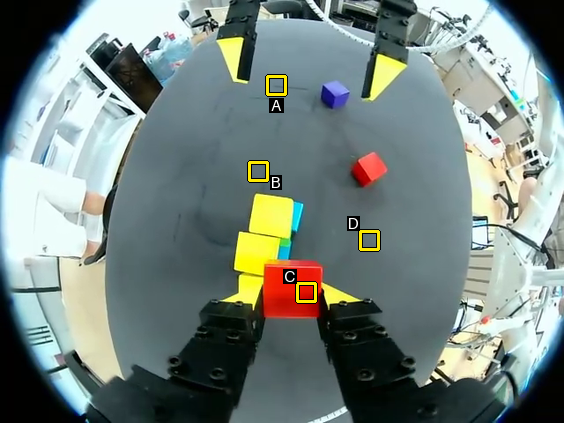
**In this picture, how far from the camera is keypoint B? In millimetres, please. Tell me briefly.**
Roughly 241 mm.

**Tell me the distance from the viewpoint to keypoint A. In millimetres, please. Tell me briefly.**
That's 265 mm.

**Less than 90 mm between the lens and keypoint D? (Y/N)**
N

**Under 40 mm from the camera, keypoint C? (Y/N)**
N

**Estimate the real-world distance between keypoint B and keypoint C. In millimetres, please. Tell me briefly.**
About 186 mm.

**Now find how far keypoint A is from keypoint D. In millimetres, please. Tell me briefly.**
Close to 292 mm.

